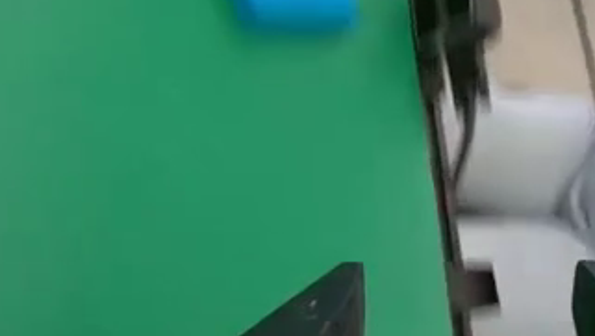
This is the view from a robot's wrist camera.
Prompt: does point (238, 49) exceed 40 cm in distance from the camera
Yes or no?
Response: No.

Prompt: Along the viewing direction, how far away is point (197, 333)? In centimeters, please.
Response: ~23.5 cm.

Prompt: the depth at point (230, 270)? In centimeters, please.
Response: ~25.0 cm.

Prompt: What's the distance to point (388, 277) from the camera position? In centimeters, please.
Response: ~28.8 cm.

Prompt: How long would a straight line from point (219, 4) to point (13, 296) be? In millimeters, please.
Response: ~153 mm.

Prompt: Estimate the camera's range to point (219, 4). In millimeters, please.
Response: ~293 mm.

